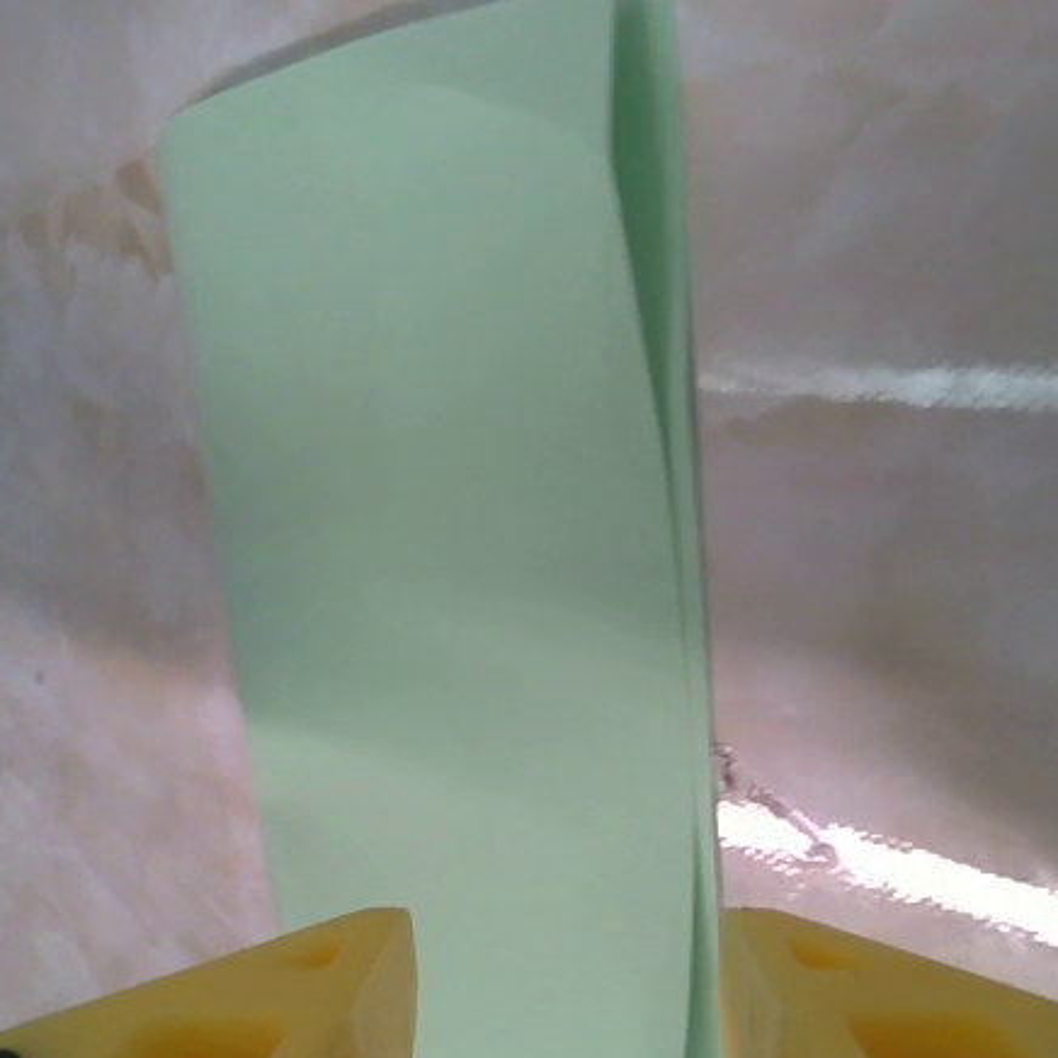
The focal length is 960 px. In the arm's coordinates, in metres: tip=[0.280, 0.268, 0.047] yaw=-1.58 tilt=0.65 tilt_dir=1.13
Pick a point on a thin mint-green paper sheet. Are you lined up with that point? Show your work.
Thin mint-green paper sheet: pixel (430, 231)
Where the gripper would land if it went straight down: (736, 814)
Error right in the picture ≈ -0.047 m
Error up in the picture ≈ 0.077 m
Picture right, in the arm's axes = (cos(yaw), sin(yaw)) = (cos(-1.58), sin(-1.58)) = (-0.009, -1.000)
Picture up, in the arm's axes = (-sin(yaw), cos(yaw)) = (1.000, -0.009)
Move = error right × picture right + error up × picture up = -0.047 × (-0.009, -1.000) + 0.077 × (1.000, -0.009) = (0.077, 0.046) m
New position = tip + move = (0.280, 0.268) + (0.077, 0.046) = (0.357, 0.314) m
Distance to move = √(0.077² + 0.046²) = 0.090 m
Lined up (within 0.02 m)? 0.090 ≥ 0.02, so no
